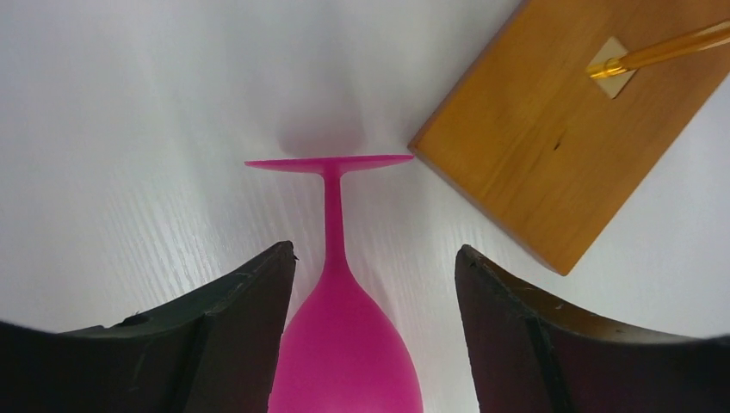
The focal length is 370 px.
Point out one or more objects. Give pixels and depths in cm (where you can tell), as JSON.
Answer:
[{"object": "white table", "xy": [130, 129], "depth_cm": 18.8}, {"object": "pink wine glass", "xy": [343, 362]}]

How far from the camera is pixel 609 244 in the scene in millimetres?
241

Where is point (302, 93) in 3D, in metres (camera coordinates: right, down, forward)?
(-0.037, -0.061, 0.199)

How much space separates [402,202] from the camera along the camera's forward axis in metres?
0.215

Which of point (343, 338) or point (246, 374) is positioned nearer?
point (246, 374)

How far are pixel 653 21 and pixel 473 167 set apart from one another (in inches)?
5.15

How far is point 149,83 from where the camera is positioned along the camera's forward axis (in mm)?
187

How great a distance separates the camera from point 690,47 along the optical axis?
6.36 inches

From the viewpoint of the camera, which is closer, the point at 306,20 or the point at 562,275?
the point at 306,20

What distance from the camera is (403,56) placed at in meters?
0.204

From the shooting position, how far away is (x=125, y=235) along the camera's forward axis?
195mm

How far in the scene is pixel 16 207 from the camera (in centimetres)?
18.5

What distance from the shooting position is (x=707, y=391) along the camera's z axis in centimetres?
3.9

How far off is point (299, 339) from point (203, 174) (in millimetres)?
100

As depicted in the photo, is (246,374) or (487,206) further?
(487,206)

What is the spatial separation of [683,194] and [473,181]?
6.26 inches

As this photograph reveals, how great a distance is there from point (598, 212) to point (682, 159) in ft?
0.275

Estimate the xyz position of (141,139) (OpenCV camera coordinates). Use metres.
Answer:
(-0.118, -0.034, 0.190)
